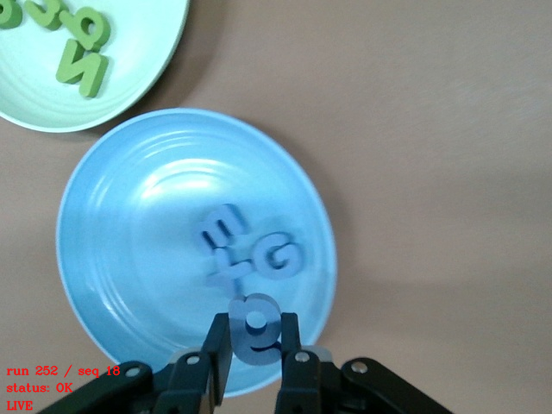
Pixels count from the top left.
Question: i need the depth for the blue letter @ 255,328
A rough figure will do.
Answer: 154mm.

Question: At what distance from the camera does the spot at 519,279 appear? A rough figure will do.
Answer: 214mm.

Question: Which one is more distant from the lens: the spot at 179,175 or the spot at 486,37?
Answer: The spot at 179,175.

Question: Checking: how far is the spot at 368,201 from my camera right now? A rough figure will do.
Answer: 225mm.

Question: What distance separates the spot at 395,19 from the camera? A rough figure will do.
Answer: 206mm.

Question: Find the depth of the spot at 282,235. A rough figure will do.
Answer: 233mm.

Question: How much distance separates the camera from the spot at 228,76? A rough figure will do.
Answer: 231mm.

